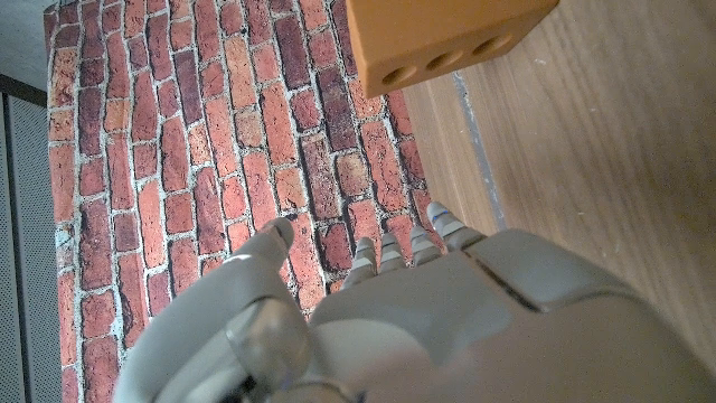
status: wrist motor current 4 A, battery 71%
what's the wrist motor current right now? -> 4 A
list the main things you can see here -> robot hand, brick-patterned sheet, orange block with holes, wooden surface
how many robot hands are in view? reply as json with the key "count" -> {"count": 1}
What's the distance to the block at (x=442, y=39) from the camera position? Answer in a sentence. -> The camera is separated from the block at (x=442, y=39) by 125 millimetres.
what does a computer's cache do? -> it keeps recently or often used data close at hand so it can be fetched faster.
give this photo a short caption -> robot hand reaching over a brick-print sheet
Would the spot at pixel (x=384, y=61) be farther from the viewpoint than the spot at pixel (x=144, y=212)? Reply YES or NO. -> NO
